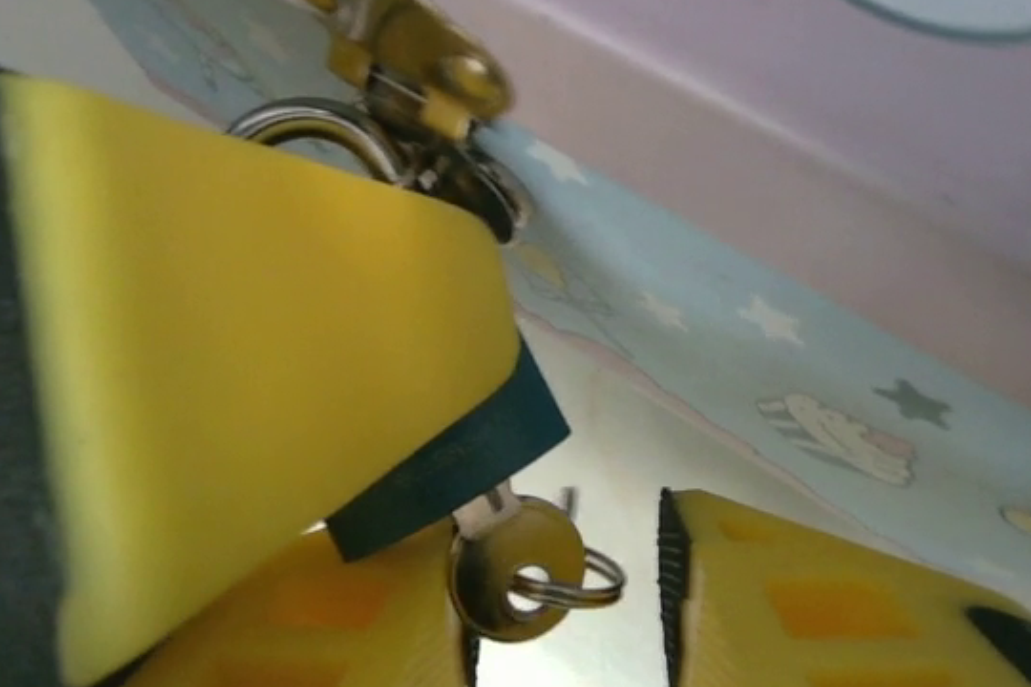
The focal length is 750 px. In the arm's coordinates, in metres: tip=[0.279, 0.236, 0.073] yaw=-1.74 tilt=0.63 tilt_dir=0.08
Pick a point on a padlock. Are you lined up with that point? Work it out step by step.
Padlock: pixel (447, 455)
Going straight down, the gripper lands at: (574, 525)
Error right in the picture ≈ -0.007 m
Error up in the picture ≈ 0.012 m
Picture right, in the arm's axes = (cos(yaw), sin(yaw)) = (cos(-1.74), sin(-1.74)) = (-0.168, -0.986)
Picture up, in the arm's axes = (-sin(yaw), cos(yaw)) = (0.986, -0.168)
Move = error right × picture right + error up × picture up = -0.007 × (-0.168, -0.986) + 0.012 × (0.986, -0.168) = (0.013, 0.005) m
New position = tip + move = (0.279, 0.236) + (0.013, 0.005) = (0.292, 0.241) m
Distance to move = √(0.013² + 0.005²) = 0.014 m
Lined up (within 0.02 m)? 0.014 < 0.02, so yes
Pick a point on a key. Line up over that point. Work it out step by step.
Key: pixel (506, 573)
Going straight down, the gripper lands at: (574, 525)
Error right in the picture ≈ -0.004 m
Error up in the picture ≈ -0.001 m
Picture right, in the arm's axes = (cos(yaw), sin(yaw)) = (cos(-1.74), sin(-1.74)) = (-0.168, -0.986)
Picture up, in the arm's axes = (-sin(yaw), cos(yaw)) = (0.986, -0.168)
Move = error right × picture right + error up × picture up = -0.004 × (-0.168, -0.986) + (-0.001) × (0.986, -0.168) = (0.000, 0.004) m
New position = tip + move = (0.279, 0.236) + (0.000, 0.004) = (0.279, 0.240) m
Distance to move = √(0.000² + 0.004²) = 0.004 m
Lined up to begin with (within 0.02 m)? 0.004 < 0.02, so yes
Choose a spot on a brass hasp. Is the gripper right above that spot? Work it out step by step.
Brass hasp: pixel (398, 37)
Going straight down, the gripper lands at: (574, 525)
Error right in the picture ≈ -0.011 m
Error up in the picture ≈ 0.050 m
Picture right, in the arm's axes = (cos(yaw), sin(yaw)) = (cos(-1.74), sin(-1.74)) = (-0.168, -0.986)
Picture up, in the arm's axes = (-sin(yaw), cos(yaw)) = (0.986, -0.168)
Move = error right × picture right + error up × picture up = -0.011 × (-0.168, -0.986) + 0.050 × (0.986, -0.168) = (0.051, 0.002) m
New position = tip + move = (0.279, 0.236) + (0.051, 0.002) = (0.330, 0.238) m
Distance to move = √(0.051² + 0.002²) = 0.051 m
Lined up (within 0.02 m)? 0.051 ≥ 0.02, so no
